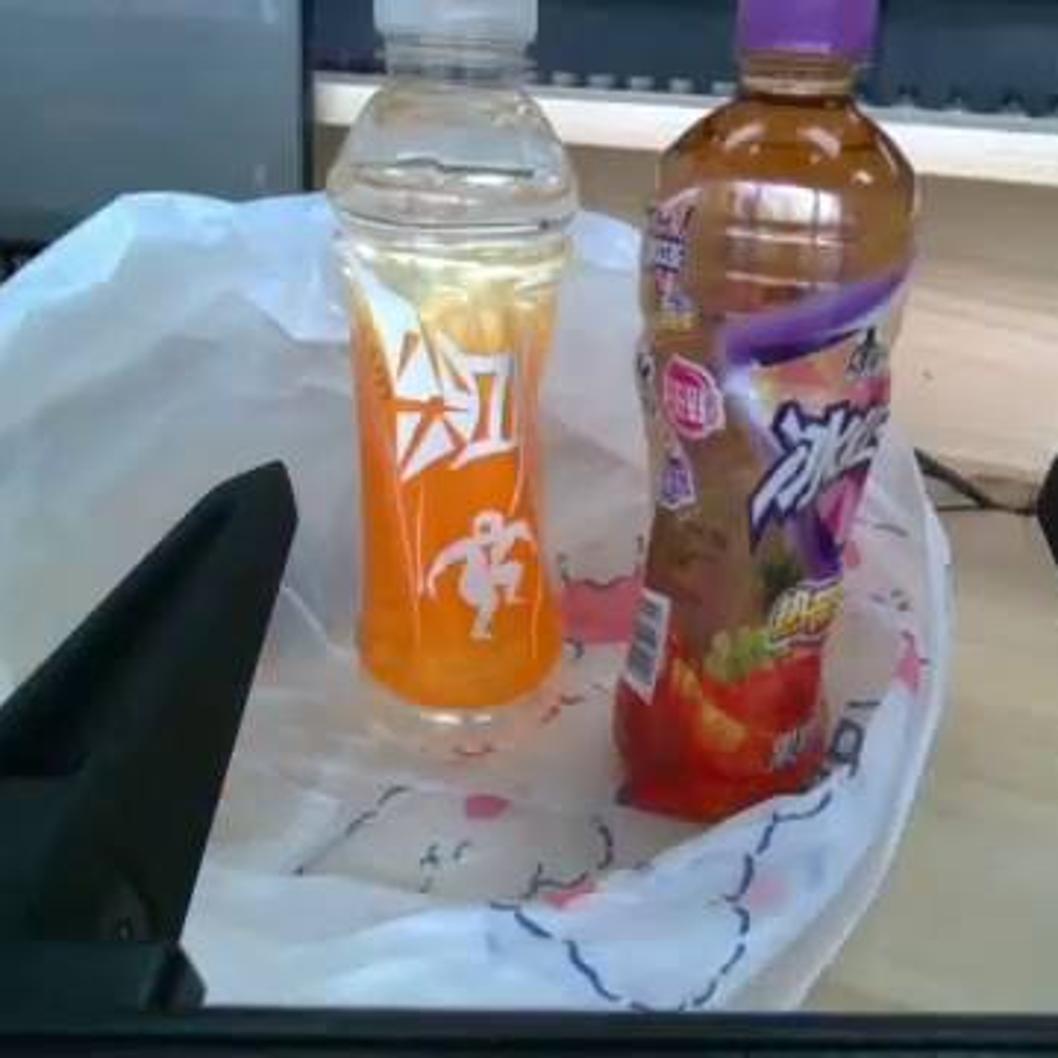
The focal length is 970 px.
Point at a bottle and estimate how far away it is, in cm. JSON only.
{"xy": [780, 218], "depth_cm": 20.8}
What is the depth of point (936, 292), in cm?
50.7
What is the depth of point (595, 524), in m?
0.394
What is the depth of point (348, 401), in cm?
32.0
